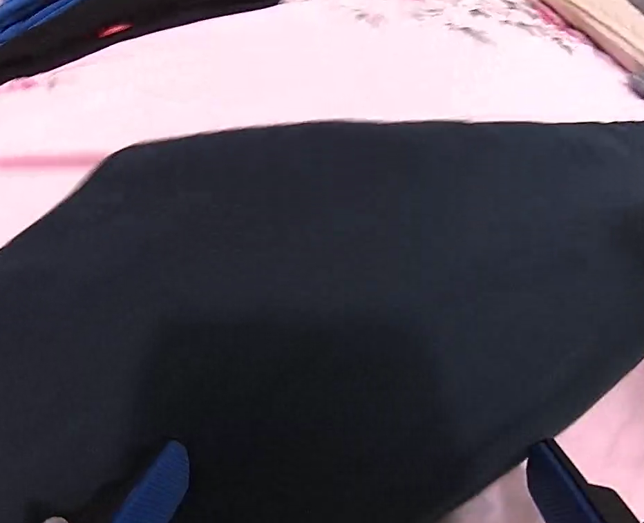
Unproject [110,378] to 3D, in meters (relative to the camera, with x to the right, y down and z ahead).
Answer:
(-0.062, 0.032, 0.108)

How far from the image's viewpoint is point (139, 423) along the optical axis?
3.98 inches

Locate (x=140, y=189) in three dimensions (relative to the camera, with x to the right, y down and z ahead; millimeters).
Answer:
(-72, -30, 157)

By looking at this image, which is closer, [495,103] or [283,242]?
[283,242]

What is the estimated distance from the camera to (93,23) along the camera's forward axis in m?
0.26

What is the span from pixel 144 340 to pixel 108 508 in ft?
0.19

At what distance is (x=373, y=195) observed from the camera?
16.5 cm

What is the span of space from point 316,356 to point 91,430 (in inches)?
2.70

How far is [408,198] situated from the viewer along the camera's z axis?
0.17 meters

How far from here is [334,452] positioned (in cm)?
10.1

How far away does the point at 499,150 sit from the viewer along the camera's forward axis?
197 millimetres

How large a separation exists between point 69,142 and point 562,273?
25.4cm

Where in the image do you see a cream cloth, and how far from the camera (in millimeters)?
(563, 1), 480 millimeters

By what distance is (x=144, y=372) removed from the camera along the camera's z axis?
0.11 m

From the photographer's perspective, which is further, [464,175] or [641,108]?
[641,108]

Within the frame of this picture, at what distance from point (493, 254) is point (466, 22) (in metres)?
0.33

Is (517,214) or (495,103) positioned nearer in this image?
(517,214)

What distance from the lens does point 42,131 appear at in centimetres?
20.9

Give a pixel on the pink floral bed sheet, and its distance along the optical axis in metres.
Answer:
(287, 83), 0.246 metres
